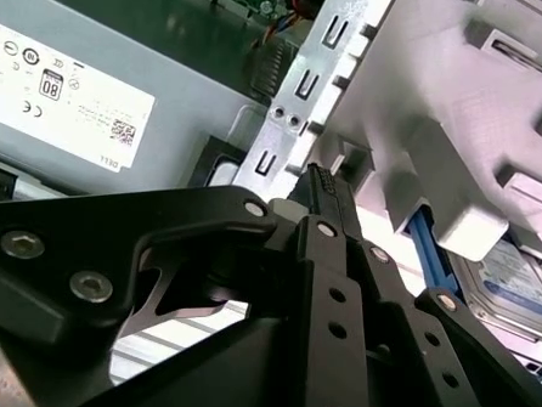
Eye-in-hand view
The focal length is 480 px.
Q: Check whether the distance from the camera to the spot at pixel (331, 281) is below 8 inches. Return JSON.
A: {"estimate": true}
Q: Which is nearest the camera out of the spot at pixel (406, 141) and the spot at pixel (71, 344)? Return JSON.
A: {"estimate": "spot at pixel (71, 344)"}
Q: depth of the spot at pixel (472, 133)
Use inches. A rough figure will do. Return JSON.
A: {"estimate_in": 14}
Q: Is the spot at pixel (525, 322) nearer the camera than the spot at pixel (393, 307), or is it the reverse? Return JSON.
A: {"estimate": "spot at pixel (393, 307)"}
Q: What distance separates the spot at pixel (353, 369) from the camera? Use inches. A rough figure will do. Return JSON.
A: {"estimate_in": 3}
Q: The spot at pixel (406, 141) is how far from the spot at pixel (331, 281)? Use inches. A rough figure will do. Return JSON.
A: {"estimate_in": 12}
